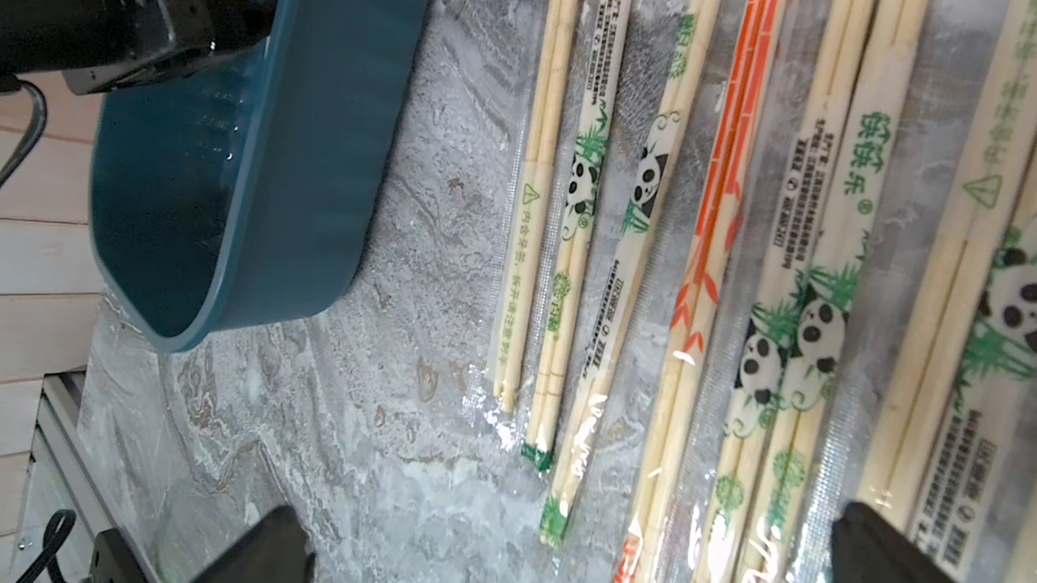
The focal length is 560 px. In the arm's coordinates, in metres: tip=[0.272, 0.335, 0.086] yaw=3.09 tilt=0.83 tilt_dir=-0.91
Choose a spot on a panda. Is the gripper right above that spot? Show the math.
Panda: at (823, 326)
Where the gripper would land: (730, 453)
Error right in the picture ≈ 0.025 m
Error up in the picture ≈ 0.032 m
Picture right, in the arm's axes = (cos(yaw), sin(yaw)) = (cos(3.09), sin(3.09)) = (-0.999, 0.052)
Picture up, in the arm's axes = (-sin(yaw), cos(yaw)) = (-0.052, -0.999)
Move = error right × picture right + error up × picture up = 0.025 × (-0.999, 0.052) + 0.032 × (-0.052, -0.999) = (-0.027, -0.031) m
New position = tip + move = (0.272, 0.335) + (-0.027, -0.031) = (0.245, 0.304) m
Distance to move = √((-0.027)² + (-0.031)²) = 0.041 m
Lined up (within 0.02 m)? 0.041 ≥ 0.02, so no
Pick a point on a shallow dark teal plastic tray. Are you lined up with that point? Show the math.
Shallow dark teal plastic tray: at (294, 154)
Where the gripper would land: (730, 453)
Error right in the picture ≈ -0.143 m
Error up in the picture ≈ 0.087 m
Picture right, in the arm's axes = (cos(yaw), sin(yaw)) = (cos(3.09), sin(3.09)) = (-0.999, 0.052)
Picture up, in the arm's axes = (-sin(yaw), cos(yaw)) = (-0.052, -0.999)
Move = error right × picture right + error up × picture up = -0.143 × (-0.999, 0.052) + 0.087 × (-0.052, -0.999) = (0.138, -0.094) m
New position = tip + move = (0.272, 0.335) + (0.138, -0.094) = (0.410, 0.241) m
Distance to move = √(0.138² + (-0.094)²) = 0.167 m
Lined up (within 0.02 m)? 0.167 ≥ 0.02, so no
